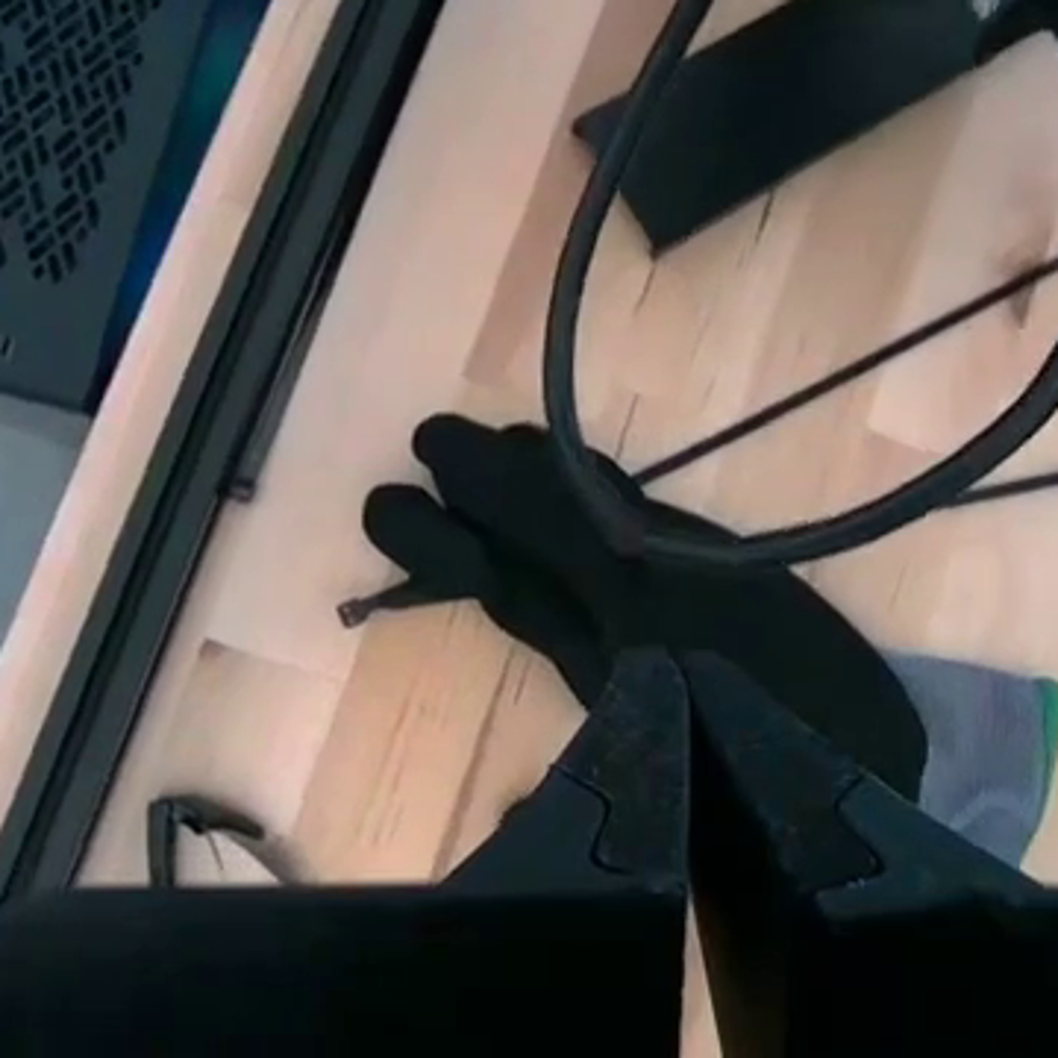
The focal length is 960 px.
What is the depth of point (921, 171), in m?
0.336
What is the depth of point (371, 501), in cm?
29.5
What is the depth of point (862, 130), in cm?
32.9
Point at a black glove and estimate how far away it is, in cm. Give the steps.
Position in the image: (501, 545)
Endpoints: (440, 497), (920, 770)
Apparent span = √((920 - 440)² + (770 - 497)²) = 552 px
Real span ≈ 18.0 cm
Depth = focal length × real span / apparent span = 960 × 18.0 / 552 = 31.3 cm
